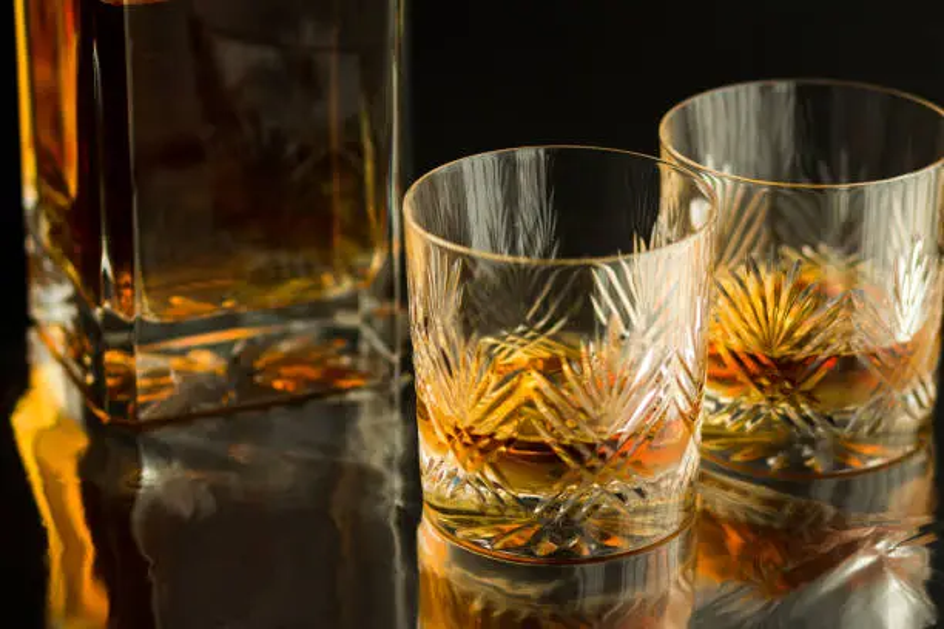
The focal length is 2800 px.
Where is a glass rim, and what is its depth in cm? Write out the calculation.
Location: (563, 261)
Edge pixels: (403, 215), (718, 202)
Size in the image = √((718 - 403)² + (215 - 202)²) = 315 px
Real size ≈ 8.2 cm
Distance = focal length · real size / size in the image = 2800 · 8.2 / 315 = 72.9 cm
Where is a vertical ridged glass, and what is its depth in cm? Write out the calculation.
Location: (559, 347)
Edge pixels: (559, 147), (559, 560)
Size in the image = 560 - 147 = 413 px
Real size ≈ 10.9 cm
Distance = focal length · real size / size in the image = 2800 · 10.9 / 413 = 73.9 cm
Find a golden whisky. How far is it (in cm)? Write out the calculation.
Location: (556, 458)
Edge pixels: (423, 449), (694, 467)
Size in the image = √((694 - 423)² + (467 - 449)²) = 272 px
Real size ≈ 7.2 cm
Distance = focal length · real size / size in the image = 2800 · 7.2 / 272 = 74.1 cm
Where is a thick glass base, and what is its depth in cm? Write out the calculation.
Location: (213, 352)
Edge pixels: (47, 346), (398, 358)
Size in the image = √((398 - 47)² + (358 - 346)²) = 351 px
Real size ≈ 10.5 cm
Distance = focal length · real size / size in the image = 2800 · 10.5 / 351 = 83.8 cm
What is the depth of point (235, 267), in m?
0.825
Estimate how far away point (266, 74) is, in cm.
81.0
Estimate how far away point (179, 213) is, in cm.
80.8
